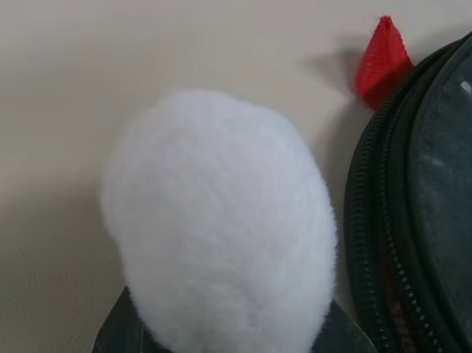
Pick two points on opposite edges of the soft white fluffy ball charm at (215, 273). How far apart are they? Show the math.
Physical span ≈ 3.1 cm
Endpoints: (137, 309), (334, 221)
Span in pixels = √((334 − 137)² + (309 − 221)²) = 216 px
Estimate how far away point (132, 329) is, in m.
0.067
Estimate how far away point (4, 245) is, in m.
0.106
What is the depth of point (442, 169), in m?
0.123
